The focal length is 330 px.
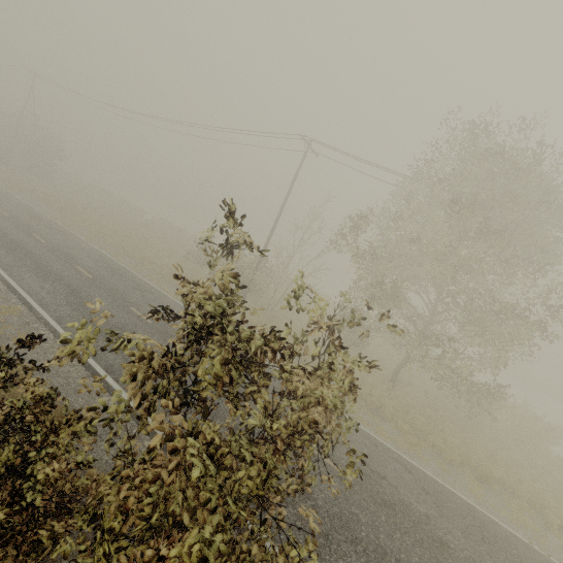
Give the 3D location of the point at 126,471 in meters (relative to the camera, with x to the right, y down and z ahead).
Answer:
(-1.88, 2.30, 3.92)

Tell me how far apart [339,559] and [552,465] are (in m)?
16.3

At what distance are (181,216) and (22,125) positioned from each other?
33.3 meters

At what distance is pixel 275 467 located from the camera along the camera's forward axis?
147 inches

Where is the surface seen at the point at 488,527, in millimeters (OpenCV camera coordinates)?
(6373, 7605, 10188)

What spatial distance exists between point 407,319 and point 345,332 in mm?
4166

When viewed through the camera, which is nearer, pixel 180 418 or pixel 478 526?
pixel 180 418

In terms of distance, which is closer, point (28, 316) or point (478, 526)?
point (478, 526)

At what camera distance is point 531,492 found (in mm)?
13168

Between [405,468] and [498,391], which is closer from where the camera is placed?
[405,468]

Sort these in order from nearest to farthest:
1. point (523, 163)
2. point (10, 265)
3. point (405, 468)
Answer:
point (405, 468) → point (10, 265) → point (523, 163)

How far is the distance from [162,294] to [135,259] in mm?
6980

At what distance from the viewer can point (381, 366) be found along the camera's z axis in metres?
22.0

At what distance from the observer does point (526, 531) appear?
11157 millimetres

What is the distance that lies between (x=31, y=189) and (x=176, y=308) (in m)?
26.6

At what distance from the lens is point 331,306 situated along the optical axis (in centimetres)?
3253

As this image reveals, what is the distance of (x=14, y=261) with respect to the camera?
1504 cm

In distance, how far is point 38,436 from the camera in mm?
3602

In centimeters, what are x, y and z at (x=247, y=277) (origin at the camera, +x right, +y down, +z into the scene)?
(-265, -25, 2580)

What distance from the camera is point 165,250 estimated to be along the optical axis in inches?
1177

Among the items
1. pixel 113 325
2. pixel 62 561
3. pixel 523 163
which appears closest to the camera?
pixel 62 561

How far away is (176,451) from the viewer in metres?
3.32
